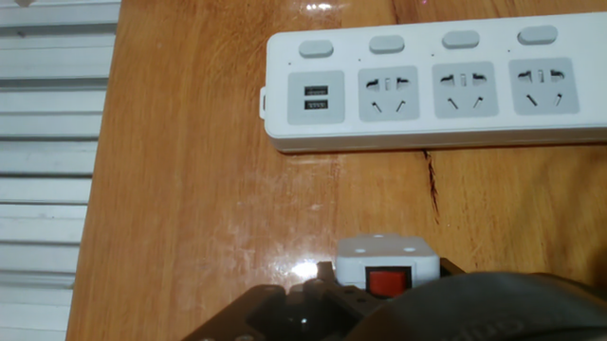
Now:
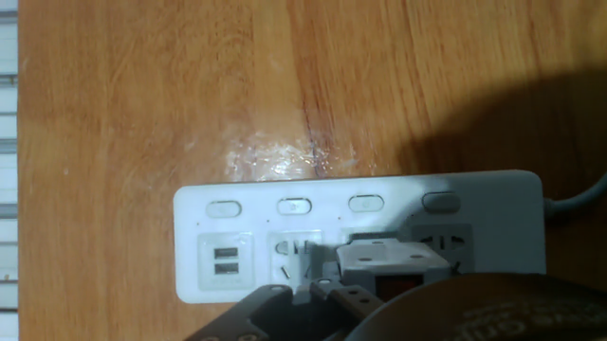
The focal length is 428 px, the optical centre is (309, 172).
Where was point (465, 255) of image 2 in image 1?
[568, 88]
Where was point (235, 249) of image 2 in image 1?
[325, 87]
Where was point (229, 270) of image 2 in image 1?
[319, 106]
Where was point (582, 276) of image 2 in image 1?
out of view
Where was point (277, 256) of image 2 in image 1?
[368, 92]
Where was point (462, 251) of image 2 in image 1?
[564, 83]
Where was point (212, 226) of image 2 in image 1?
[304, 66]
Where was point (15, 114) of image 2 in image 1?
[119, 3]
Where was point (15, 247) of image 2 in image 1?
[100, 115]
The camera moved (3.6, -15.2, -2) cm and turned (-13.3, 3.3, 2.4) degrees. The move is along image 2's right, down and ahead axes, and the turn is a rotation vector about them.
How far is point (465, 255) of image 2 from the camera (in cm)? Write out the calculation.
In image 1: (568, 88)
Lens distortion: small
Without the rotation = (568, 88) rotated by (13.3, -3.3, -2.4) degrees = (548, -28)
Parallax in y = -28 − 255 = -283 px
Pixels from centre = -28 − 172 = -200 px
Depth = (focal length × move down − pixels from centre × move ahead) / parallax = (428 × (-15.2) − (-200) × (-2)) / (-283) = (-6505.6 − 400) / (-283) = -6905.6 / (-283) = 24.4 cm
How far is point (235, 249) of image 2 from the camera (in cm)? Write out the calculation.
In image 1: (325, 87)
Lens distortion: small
Without the rotation = (325, 87) rotated by (13.3, -3.3, -2.4) degrees = (294, -23)
Parallax in y = -23 − 249 = -272 px
Pixels from centre = -23 − 172 = -195 px
Depth = (focal length × move down − pixels from centre × move ahead) / parallax = (428 × (-15.2) − (-195) × (-2)) / (-272) = (-6505.6 − 390) / (-272) = -6895.6 / (-272) = 25.4 cm
